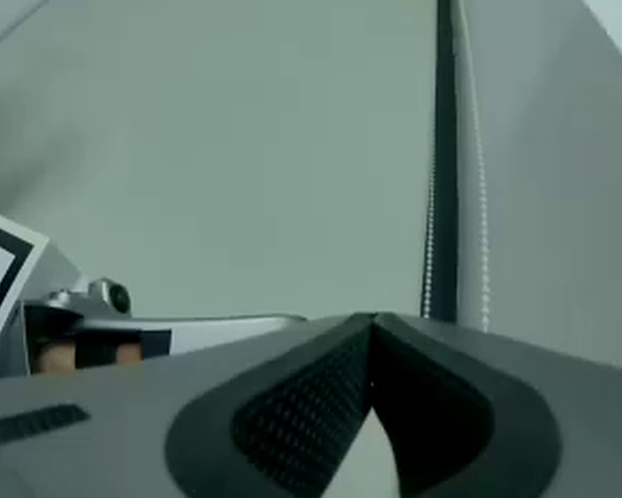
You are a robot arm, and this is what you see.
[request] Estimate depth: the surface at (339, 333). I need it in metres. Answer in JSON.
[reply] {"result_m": 0.100}
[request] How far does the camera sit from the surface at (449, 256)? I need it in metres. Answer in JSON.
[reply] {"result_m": 0.296}
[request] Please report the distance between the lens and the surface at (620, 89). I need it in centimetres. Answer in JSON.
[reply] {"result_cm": 9.9}
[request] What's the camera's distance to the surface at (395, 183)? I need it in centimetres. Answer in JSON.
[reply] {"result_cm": 32.3}
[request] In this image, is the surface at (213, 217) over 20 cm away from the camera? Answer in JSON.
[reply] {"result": true}
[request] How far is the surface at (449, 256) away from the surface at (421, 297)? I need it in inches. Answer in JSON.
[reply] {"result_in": 2.0}
